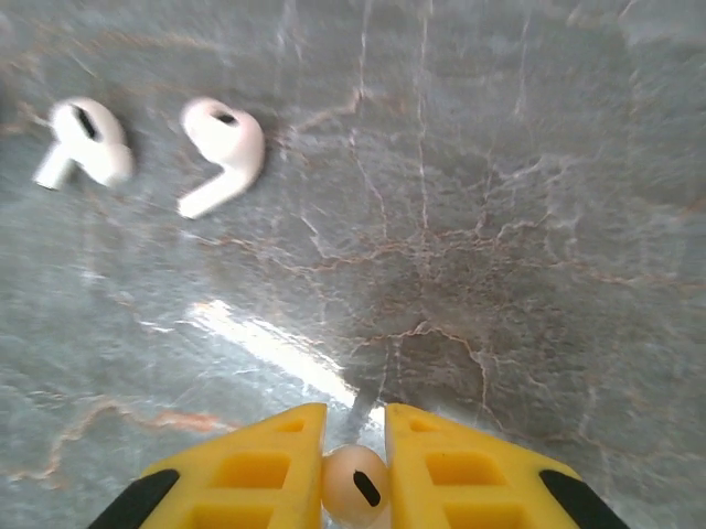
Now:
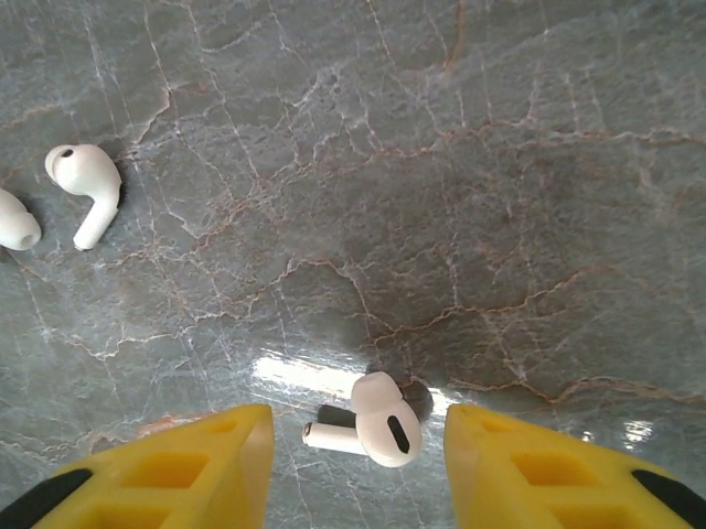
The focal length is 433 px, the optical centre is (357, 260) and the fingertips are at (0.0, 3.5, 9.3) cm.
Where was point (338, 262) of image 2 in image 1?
[475, 346]
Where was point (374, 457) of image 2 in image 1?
out of view
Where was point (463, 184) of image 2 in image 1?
[643, 329]
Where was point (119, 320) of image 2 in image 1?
[188, 299]
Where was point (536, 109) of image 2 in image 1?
out of view
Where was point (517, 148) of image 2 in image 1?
out of view
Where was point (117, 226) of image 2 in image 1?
[231, 205]
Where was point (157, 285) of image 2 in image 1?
[252, 284]
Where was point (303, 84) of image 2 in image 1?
[521, 160]
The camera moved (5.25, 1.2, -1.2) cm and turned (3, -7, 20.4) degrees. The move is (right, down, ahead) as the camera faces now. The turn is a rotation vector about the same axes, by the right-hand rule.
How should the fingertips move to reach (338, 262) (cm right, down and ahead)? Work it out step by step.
In image 1: (475, 346)
Lens distortion: small
Without the rotation = (475, 346) rotated by (-3, 7, -20.4) degrees = (563, 315)
Shift in x = 563 - 338 = 225 px
Pixels from centre = 563 - 357 = 206 px
Depth = (focal length · move right - pixels from centre · move ahead) / shift = (433 · 5.25 - 206 · (-1.2)) / 225 = (2273.25 - (-247.2)) / 225 = 2520.45 / 225 = 11.2 cm
Right of the camera = (x - centre x) · depth / focal length = (338 - 357) · 11.2 / 433 = -0.5 cm
Down from the camera = (y - centre y) · depth / focal length = (262 - 260) · 11.2 / 433 = 0.1 cm
From the fingertips = (right, down, depth) - fingertips = (-0.5, 0.1, 11.2) - (0.0, 3.5, 9.3) = (-0.5, -3.4, 1.9) cm
Between the fingers? no
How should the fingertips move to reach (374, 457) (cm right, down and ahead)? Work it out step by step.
In image 1: out of view, so can't triangulate
Depth ≈ 10.0 cm
Right of the camera = (x - centre x) · depth / focal length = (374 - 357) · 10.0 / 433 = 0.4 cm
Down from the camera = (y - centre y) · depth / focal length = (457 - 260) · 10.0 / 433 = 4.5 cm
From the fingertips = (right, down, depth) - fingertips = (0.4, 4.5, 10.0) - (0.0, 3.5, 9.3) = (0.4, 1.0, 0.7) cm
Between the fingers? maybe
